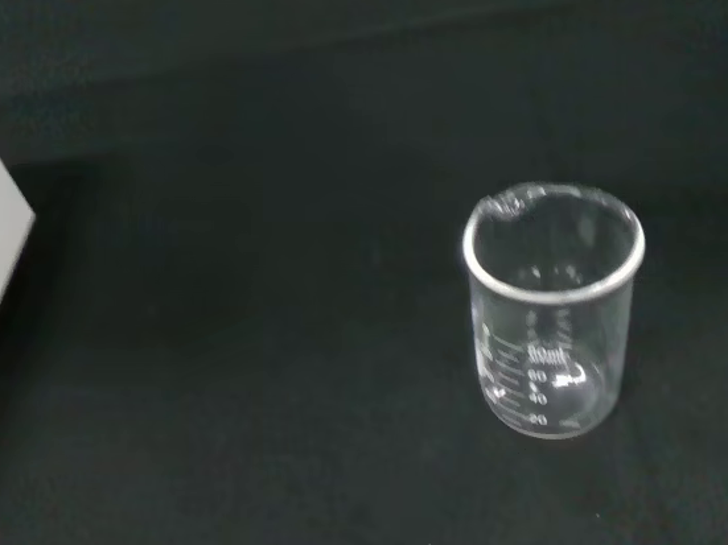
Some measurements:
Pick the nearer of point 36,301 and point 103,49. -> point 36,301
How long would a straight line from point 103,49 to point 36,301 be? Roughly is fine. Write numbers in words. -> twenty-four centimetres
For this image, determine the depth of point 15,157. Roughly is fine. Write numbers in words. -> forty-eight centimetres
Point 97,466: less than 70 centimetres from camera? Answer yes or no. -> yes
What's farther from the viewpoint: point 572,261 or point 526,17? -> point 526,17
